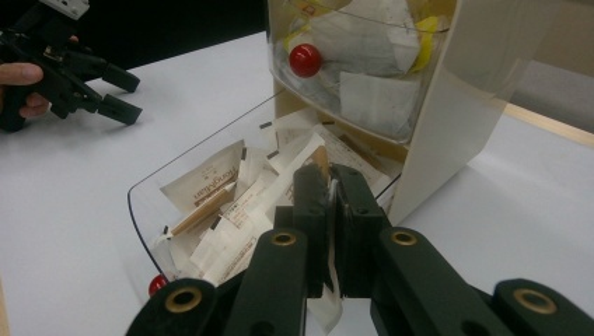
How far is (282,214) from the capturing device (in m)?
0.09

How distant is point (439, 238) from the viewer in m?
0.24

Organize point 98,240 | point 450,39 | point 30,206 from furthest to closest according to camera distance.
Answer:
point 30,206
point 98,240
point 450,39

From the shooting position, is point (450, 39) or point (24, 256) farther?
point (24, 256)

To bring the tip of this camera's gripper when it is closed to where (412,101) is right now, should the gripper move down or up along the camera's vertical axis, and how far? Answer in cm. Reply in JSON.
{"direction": "up", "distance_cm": 3.8}

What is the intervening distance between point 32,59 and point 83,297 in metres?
0.23

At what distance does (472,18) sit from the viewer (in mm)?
126

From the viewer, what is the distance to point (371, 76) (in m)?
0.15

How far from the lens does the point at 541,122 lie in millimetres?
366

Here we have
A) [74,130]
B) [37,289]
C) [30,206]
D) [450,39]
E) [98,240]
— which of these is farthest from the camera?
[74,130]

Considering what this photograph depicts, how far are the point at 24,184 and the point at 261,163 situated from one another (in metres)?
0.24

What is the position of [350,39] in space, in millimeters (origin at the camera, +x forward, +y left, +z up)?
(146, -26, 62)

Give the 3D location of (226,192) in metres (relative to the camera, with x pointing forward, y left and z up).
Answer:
(0.205, 0.047, -0.017)

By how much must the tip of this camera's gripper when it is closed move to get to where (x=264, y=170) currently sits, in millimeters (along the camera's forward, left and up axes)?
(100, 31, 5)

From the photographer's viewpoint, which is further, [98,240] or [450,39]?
[98,240]

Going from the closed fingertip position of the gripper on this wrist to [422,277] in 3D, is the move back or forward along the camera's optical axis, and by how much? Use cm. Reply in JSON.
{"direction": "back", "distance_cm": 5.4}

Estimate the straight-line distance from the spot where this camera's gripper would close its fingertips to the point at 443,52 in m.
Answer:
0.08

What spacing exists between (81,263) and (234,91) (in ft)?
0.87

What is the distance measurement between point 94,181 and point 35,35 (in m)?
0.16

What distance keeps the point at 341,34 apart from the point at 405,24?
3.2cm

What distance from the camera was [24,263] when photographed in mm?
224

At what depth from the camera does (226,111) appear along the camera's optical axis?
14.70 inches

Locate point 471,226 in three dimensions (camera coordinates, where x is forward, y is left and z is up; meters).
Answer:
(0.248, -0.143, -0.048)

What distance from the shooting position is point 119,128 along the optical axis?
0.35 meters

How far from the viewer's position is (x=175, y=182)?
0.688 ft

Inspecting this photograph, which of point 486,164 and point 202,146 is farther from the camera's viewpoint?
point 486,164

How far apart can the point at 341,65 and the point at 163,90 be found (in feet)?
1.07
